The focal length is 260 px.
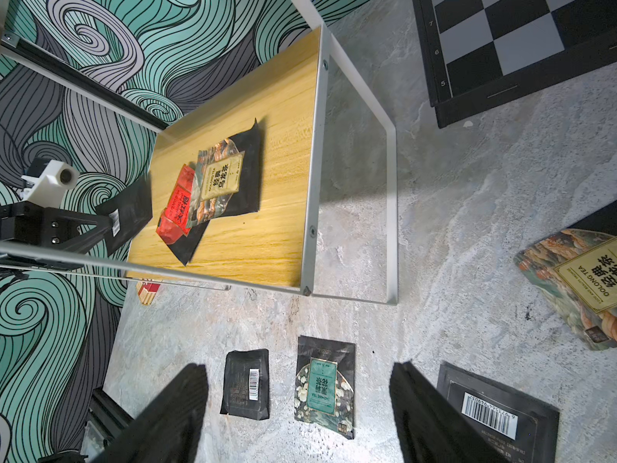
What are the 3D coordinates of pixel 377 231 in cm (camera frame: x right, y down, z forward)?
(8.0, 0.0, 31.1)

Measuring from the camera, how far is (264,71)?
231mm

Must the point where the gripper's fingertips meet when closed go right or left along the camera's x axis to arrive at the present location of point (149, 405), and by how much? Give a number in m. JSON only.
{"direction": "left", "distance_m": 0.039}

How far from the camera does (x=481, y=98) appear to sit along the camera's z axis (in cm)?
25.8

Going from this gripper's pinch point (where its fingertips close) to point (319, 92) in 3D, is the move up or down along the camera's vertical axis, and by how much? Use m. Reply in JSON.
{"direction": "up", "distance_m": 0.145}

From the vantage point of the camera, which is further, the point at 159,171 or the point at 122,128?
the point at 122,128

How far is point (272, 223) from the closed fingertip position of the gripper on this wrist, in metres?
0.107

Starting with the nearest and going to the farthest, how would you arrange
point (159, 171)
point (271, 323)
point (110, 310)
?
point (159, 171), point (271, 323), point (110, 310)

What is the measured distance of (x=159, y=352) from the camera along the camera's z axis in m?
0.516

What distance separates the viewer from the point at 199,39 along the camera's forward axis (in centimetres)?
53.3

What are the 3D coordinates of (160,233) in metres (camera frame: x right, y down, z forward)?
(-0.162, 0.002, 0.274)

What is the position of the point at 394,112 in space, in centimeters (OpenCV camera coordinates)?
(10.6, -13.9, 33.2)

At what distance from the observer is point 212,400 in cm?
40.6

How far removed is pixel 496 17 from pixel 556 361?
11.10 inches

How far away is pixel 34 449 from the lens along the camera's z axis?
557 mm

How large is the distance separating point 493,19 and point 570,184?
15.7 centimetres

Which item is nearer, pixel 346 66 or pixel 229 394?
pixel 346 66

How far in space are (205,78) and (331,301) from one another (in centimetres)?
59.8

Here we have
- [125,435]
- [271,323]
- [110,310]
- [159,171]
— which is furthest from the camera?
[110,310]

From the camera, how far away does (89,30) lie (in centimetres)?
52.9

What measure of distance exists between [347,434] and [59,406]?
735 millimetres

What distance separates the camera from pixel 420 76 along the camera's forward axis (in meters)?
0.324

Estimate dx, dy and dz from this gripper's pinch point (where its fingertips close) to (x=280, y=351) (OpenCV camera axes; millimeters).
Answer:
(-34, 103, 258)

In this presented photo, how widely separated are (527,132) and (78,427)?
101.5cm

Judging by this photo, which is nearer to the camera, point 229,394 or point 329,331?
point 329,331

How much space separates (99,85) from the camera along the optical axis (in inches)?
26.17

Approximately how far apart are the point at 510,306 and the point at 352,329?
0.148 meters
